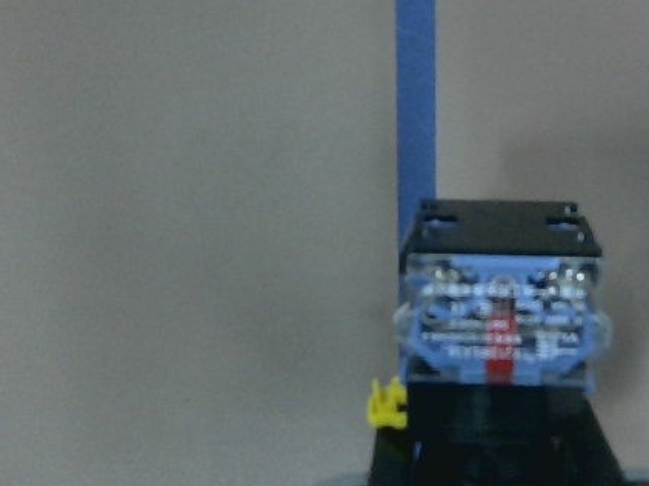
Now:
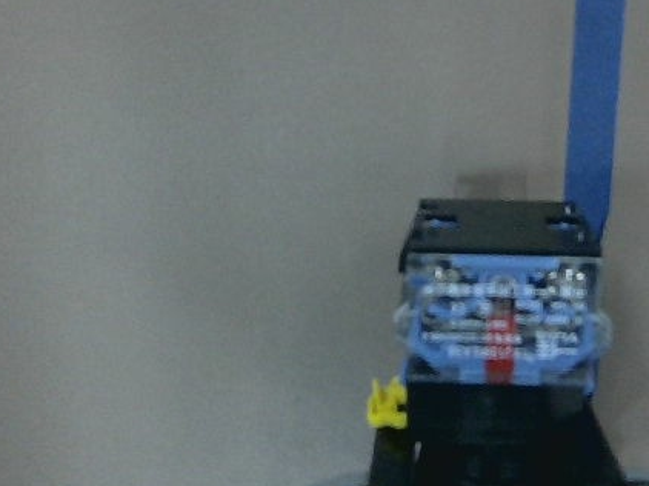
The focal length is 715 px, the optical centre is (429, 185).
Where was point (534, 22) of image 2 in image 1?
[364, 71]
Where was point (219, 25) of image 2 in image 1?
[102, 79]
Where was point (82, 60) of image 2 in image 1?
out of view
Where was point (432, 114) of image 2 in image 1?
[285, 150]
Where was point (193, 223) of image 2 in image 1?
[87, 250]
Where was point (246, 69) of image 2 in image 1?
[127, 117]
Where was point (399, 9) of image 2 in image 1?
[252, 63]
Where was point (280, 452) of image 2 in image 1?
[172, 448]
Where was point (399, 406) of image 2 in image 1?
on the gripper
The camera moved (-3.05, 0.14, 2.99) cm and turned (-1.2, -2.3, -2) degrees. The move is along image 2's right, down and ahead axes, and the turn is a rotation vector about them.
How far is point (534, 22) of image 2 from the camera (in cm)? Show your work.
Same point in image 1: (364, 71)
Lens distortion: small
Without the rotation = (364, 71) rotated by (1.2, 2.3, 2) degrees = (397, 54)
Shift in x = 397 − 534 = -137 px
Pixels from centre = 397 − 429 = -32 px
Depth = (focal length × move right − pixels from centre × move ahead) / shift = (715 × (-3.05) − (-32) × 2.99) / (-137) = (-2180.75 − (-95.68)) / (-137) = -2085.07 / (-137) = 15.2 cm
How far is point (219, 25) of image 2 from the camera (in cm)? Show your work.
Same point in image 1: (102, 79)
Lens distortion: small
Without the rotation = (102, 79) rotated by (1.2, 2.3, 2) degrees = (139, 55)
Shift in x = 139 − 219 = -80 px
Pixels from centre = 139 − 429 = -290 px
Depth = (focal length × move right − pixels from centre × move ahead) / shift = (715 × (-3.05) − (-290) × 2.99) / (-80) = (-2180.75 − (-867.1)) / (-80) = -1313.65 / (-80) = 16.4 cm
